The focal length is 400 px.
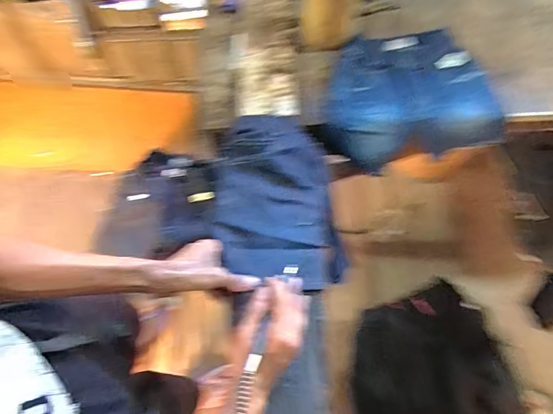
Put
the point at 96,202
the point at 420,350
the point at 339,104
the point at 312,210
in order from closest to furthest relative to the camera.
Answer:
1. the point at 312,210
2. the point at 339,104
3. the point at 420,350
4. the point at 96,202

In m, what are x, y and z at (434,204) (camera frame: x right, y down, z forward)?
(0.704, -0.010, 1.790)

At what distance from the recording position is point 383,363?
1.390m

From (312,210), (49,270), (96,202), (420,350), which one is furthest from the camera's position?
(96,202)

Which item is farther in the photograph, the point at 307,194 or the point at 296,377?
the point at 307,194

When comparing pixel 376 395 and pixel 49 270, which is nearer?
pixel 49 270

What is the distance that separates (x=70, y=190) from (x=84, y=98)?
51.2 cm

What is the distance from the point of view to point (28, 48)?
170.0 cm

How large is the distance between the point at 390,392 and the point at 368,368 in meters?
0.117

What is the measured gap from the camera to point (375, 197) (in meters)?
1.852

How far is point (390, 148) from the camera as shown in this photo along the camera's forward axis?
810 millimetres

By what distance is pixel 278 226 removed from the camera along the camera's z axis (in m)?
0.654

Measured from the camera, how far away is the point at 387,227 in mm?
1588

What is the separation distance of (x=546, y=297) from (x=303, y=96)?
1.051 meters

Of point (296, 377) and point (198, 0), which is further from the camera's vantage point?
point (198, 0)

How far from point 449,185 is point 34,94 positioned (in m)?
1.943

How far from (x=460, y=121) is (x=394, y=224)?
0.850m

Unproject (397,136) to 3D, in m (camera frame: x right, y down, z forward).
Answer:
(0.236, -0.137, 0.786)

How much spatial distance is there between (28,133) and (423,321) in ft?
6.591

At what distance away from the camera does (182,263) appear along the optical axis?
55.8 centimetres

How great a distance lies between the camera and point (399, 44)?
2.670 feet

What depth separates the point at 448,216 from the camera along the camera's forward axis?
5.871 feet

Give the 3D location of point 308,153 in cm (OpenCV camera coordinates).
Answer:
(5.8, -9.6, 72.4)
